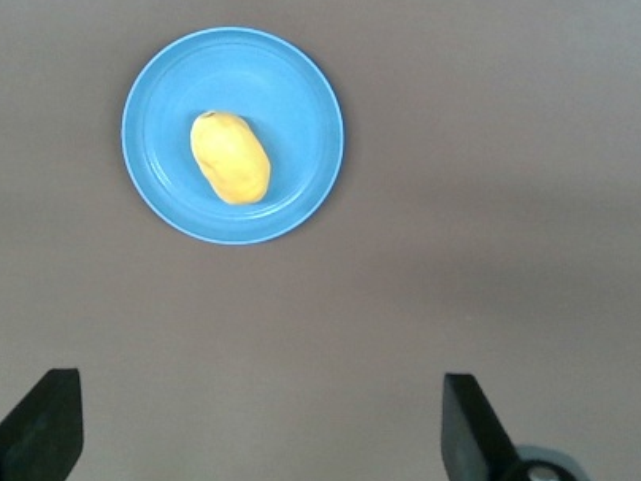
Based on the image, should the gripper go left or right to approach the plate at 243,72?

left

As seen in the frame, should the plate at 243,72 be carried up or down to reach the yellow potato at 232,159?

down

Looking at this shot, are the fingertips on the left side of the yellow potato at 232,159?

no

